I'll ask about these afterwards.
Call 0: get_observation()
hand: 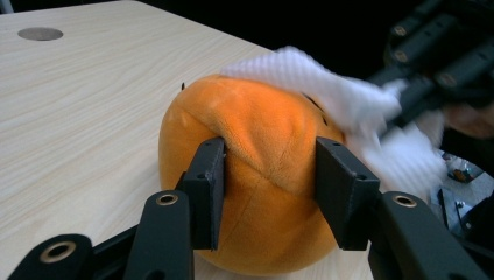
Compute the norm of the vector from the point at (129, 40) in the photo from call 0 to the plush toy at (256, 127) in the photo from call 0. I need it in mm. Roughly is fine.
374 mm.
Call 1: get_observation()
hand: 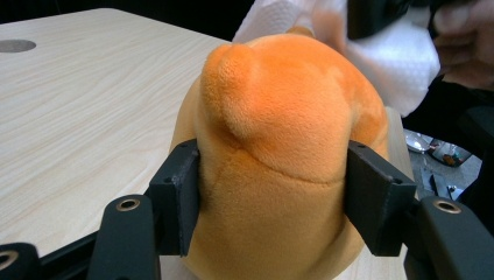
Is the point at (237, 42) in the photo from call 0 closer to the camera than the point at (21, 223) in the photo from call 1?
Nope.
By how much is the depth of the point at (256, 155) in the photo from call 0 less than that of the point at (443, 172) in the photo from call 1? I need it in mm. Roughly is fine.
1346 mm.
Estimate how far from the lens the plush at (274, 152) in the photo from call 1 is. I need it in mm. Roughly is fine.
71 mm.
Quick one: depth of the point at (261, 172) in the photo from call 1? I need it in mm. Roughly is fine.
72 mm.
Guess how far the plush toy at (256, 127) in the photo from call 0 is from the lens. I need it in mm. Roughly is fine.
97 mm.
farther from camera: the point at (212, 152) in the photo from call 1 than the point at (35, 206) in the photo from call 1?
Nope.
